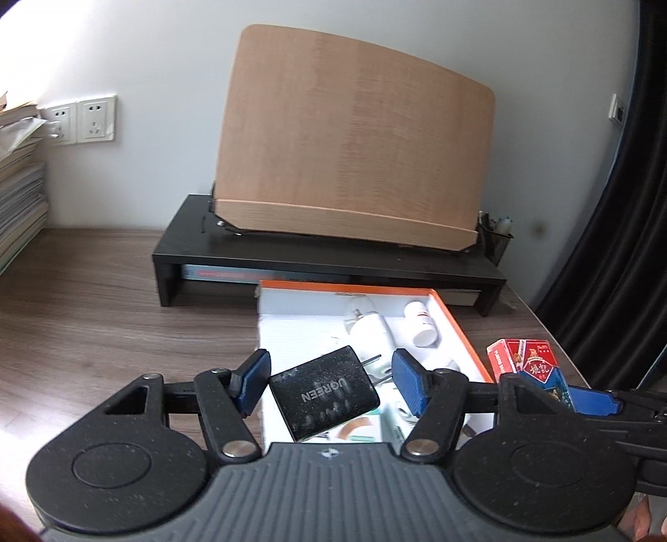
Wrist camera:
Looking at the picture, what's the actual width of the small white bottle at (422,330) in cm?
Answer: 3.3
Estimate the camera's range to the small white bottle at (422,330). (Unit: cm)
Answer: 36.3
